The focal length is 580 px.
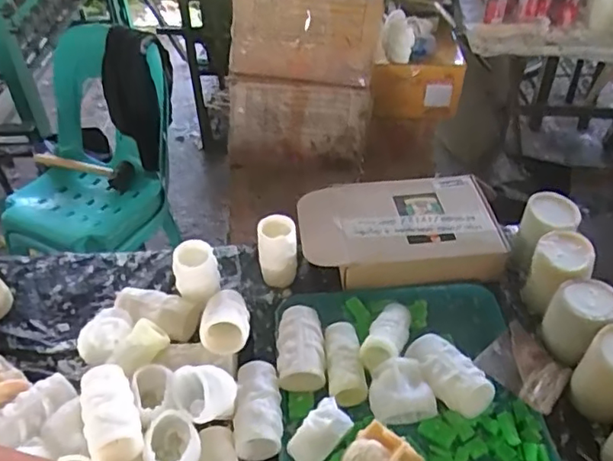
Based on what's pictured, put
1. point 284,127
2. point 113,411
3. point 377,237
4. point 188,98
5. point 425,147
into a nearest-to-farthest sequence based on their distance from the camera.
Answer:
point 113,411 < point 377,237 < point 284,127 < point 425,147 < point 188,98

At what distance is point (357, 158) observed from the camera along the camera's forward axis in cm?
155.0

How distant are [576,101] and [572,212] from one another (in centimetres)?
165.5

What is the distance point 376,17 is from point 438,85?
0.34m

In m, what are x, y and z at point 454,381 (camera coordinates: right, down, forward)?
(0.189, 0.193, 0.737)

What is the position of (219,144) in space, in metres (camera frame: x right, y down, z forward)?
(-0.342, -0.339, 2.275)

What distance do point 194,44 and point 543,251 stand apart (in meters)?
1.67

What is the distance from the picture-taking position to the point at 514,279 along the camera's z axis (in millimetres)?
945

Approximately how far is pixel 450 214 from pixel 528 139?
5.161ft

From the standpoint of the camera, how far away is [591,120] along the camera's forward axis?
8.056 feet

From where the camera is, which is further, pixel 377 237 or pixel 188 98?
pixel 188 98

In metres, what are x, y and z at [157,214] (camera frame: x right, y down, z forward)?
(-0.392, -0.041, 1.514)

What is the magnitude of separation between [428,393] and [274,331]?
248 mm

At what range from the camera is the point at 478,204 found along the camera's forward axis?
3.194 feet

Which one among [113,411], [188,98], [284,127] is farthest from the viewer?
[188,98]

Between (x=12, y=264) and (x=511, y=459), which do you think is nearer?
(x=511, y=459)

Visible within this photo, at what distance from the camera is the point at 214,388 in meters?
0.70

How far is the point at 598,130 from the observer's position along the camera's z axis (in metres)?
2.47

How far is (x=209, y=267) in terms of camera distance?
0.84 meters

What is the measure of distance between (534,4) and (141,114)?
3.841 feet

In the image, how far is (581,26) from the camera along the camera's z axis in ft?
5.64

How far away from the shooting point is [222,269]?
37.74 inches

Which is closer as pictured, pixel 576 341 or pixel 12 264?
pixel 576 341
